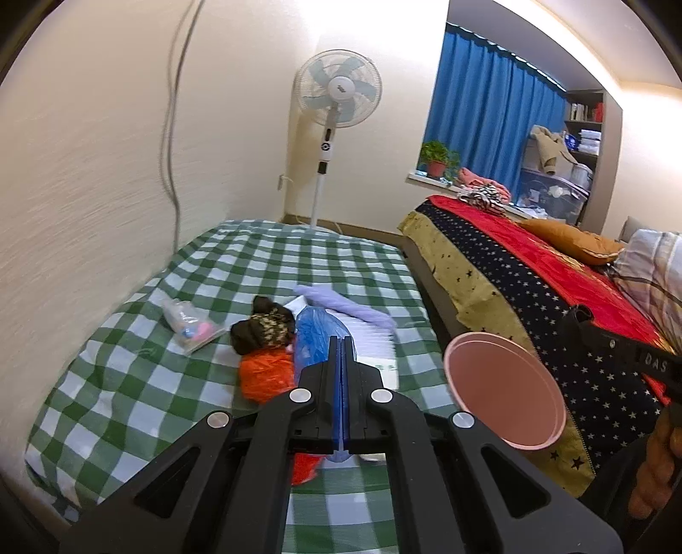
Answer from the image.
How far back from the lens is the orange-red bag at pixel (264, 375) (cm)?

22.0

I need to know which of the green checked bed at pixel (127, 383) and the blue plastic bag at pixel (313, 336) is farther from the camera.

green checked bed

Which one is closer to the lens, pixel (149, 238) or pixel (289, 355), in this image?

pixel (289, 355)

Straight-line distance, the blue plastic bag at pixel (313, 336) to the orange-red bag at pixel (264, 375) (cm)?

10.6

In this picture, how far from the camera is pixel (512, 91) (cm)?

166.8

How far would I have to move to get from pixel (145, 364) to the green checked bed at pixel (127, 383) in a straight line (cm)?

3.5

Pixel (475, 310) further away than pixel (497, 202)?

Nope

